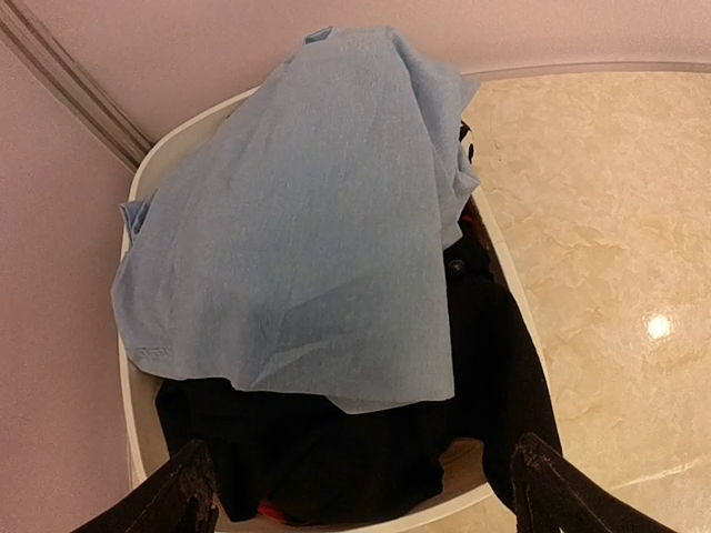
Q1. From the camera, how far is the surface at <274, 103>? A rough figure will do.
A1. 20 centimeters

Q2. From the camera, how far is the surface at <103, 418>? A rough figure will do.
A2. 33 centimeters

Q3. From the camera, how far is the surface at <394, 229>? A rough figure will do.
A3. 16 centimeters

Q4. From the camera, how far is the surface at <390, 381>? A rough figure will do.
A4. 16 centimeters

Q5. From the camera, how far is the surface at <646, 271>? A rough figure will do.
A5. 27 centimeters

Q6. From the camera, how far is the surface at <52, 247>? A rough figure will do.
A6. 31 centimeters

